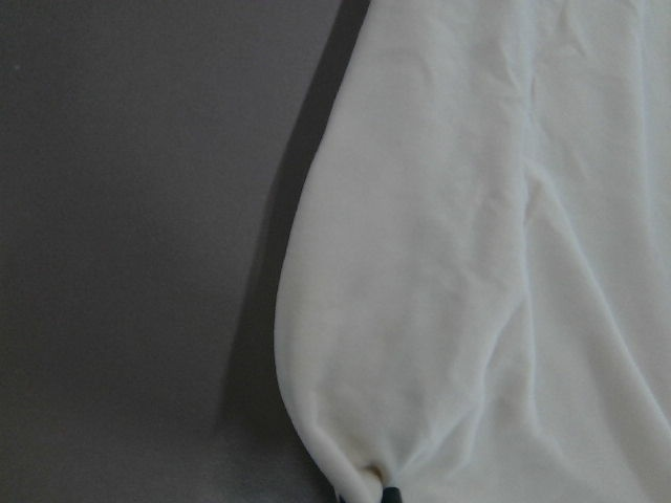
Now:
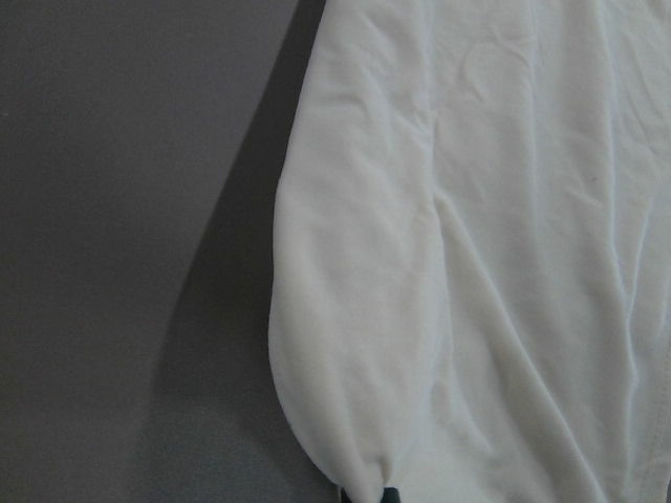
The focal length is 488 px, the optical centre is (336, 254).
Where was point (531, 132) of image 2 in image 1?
[640, 96]
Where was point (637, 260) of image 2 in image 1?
out of view
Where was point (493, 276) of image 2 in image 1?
[596, 272]
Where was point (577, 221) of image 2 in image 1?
out of view
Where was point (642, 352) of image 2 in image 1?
out of view
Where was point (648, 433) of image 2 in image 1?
out of view
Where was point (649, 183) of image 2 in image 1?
out of view
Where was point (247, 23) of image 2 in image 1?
out of view
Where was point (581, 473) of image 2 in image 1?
out of view
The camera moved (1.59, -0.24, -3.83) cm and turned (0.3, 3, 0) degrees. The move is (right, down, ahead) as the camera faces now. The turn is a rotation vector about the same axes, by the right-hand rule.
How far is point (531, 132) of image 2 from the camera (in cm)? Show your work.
In image 1: (640, 96)
Lens distortion: small
With the camera's turn undone = (640, 96) rotated by (-0.3, -3, 0) degrees = (605, 104)
Shift in x = 605 - 531 = 74 px
Pixels from centre = 605 - 336 = 269 px
Depth = (focal length * move right - pixels from centre * move ahead) / shift = (488 * 1.59 - 269 * (-3.83)) / 74 = (775.92 - (-1030.27)) / 74 = 1806.19 / 74 = 24.4 cm
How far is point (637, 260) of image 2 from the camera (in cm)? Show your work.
In image 1: out of view, so can't triangulate
Depth by eye: about 26.9 cm
